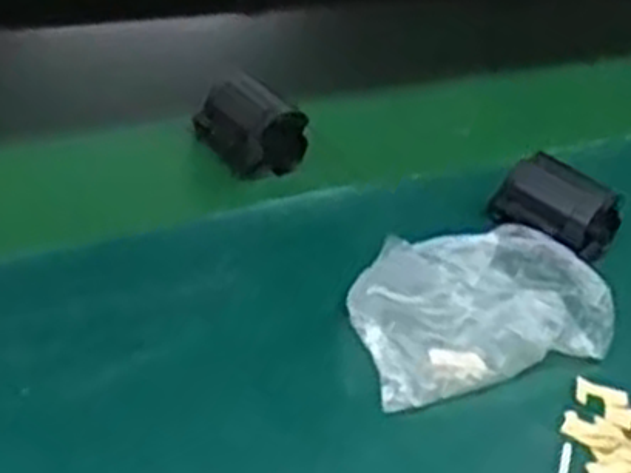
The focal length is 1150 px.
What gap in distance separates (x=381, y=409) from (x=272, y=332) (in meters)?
0.074

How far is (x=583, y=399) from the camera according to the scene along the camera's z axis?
2.012 ft

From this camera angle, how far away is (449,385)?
595 mm

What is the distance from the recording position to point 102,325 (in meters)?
0.578

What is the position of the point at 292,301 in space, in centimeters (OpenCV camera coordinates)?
(-1.3, 3.6, 63.3)

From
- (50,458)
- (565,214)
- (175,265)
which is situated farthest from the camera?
(565,214)

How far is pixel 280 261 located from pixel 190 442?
14.8 centimetres

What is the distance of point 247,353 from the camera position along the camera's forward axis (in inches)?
23.41

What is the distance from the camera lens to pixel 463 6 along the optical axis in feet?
4.367

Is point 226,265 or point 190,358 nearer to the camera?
point 190,358

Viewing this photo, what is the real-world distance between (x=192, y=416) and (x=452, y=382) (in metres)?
0.137

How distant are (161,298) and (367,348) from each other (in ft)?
0.369

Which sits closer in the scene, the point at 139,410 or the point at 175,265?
the point at 139,410

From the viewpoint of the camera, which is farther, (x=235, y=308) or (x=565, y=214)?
(x=565, y=214)

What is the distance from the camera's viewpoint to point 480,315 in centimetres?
62.8

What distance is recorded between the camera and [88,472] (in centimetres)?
52.0

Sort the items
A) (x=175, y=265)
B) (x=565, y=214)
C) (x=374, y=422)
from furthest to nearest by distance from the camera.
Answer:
(x=565, y=214) > (x=175, y=265) > (x=374, y=422)

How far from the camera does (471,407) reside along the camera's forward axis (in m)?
0.591

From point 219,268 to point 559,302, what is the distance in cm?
18.8

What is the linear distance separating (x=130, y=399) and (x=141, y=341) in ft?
0.122

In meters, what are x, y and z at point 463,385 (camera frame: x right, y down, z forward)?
(0.076, 0.077, 0.596)

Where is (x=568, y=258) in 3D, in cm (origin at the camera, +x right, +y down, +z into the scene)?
(14.5, 1.2, 66.8)

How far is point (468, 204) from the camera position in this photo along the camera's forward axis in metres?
0.726
